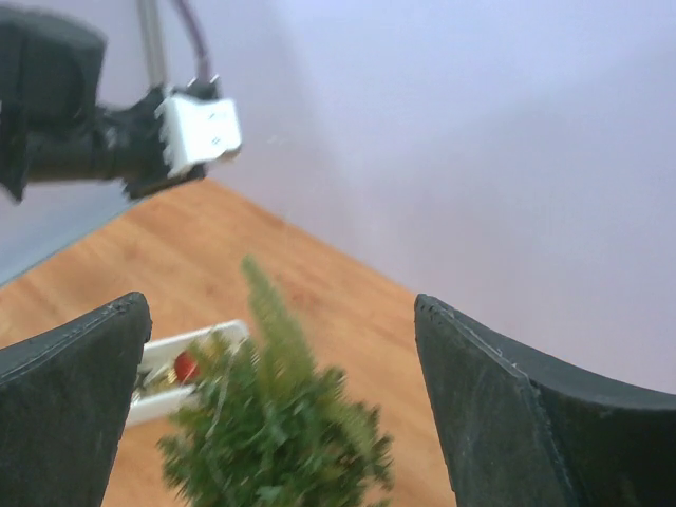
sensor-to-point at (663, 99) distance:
518 mm
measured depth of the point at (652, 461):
55 mm
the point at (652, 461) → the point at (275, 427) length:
252 mm
